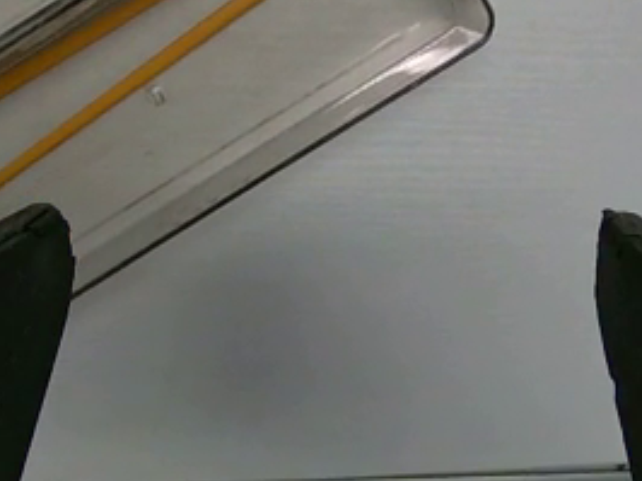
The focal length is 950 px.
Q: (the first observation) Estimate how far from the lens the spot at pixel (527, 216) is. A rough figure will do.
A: I'd say 14 inches.
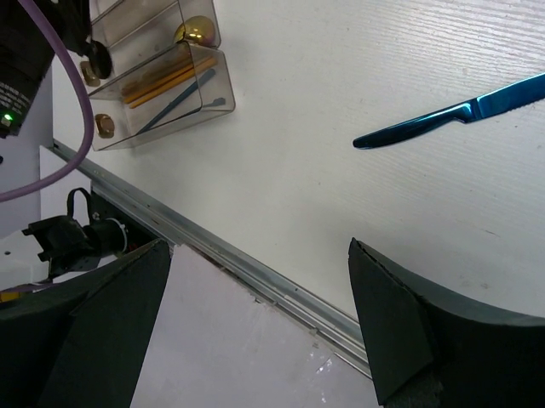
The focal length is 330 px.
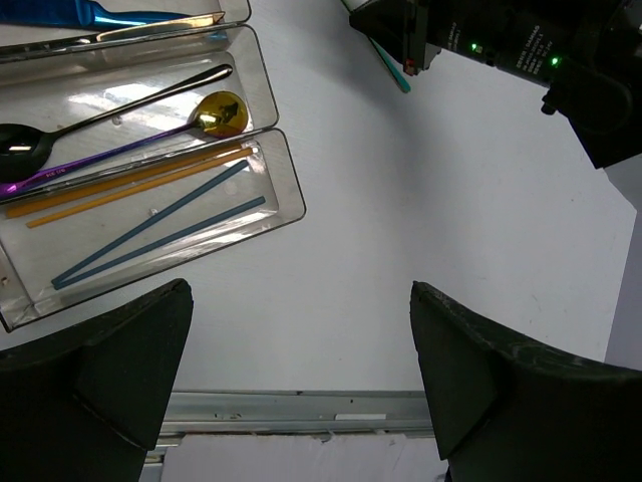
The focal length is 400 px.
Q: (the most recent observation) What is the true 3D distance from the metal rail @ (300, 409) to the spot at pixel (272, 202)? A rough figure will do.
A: About 9 inches, straight-line.
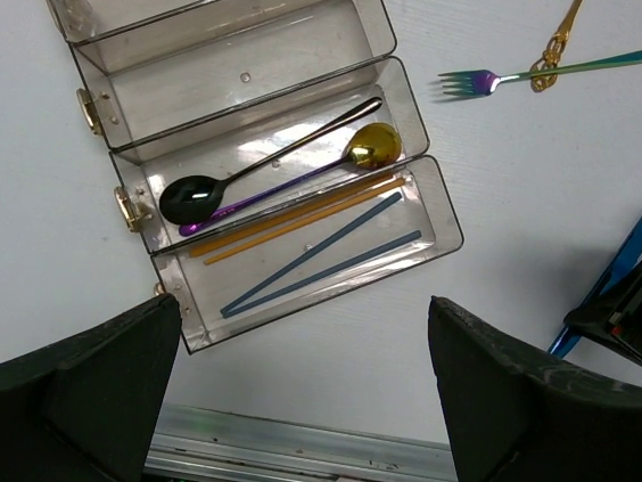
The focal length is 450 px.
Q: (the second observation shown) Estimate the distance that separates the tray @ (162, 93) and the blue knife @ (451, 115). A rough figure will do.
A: ~15 inches
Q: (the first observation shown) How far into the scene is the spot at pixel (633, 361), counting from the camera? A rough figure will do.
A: Estimated at 5 inches.
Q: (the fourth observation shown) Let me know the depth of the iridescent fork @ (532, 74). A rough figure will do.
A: Around 16 inches.
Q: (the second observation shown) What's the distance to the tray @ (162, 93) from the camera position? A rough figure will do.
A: 19 inches.
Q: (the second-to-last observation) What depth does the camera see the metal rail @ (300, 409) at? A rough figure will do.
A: I'd say 17 inches.
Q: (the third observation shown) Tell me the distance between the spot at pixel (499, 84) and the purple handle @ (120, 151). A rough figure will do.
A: Best guess: 18 inches.
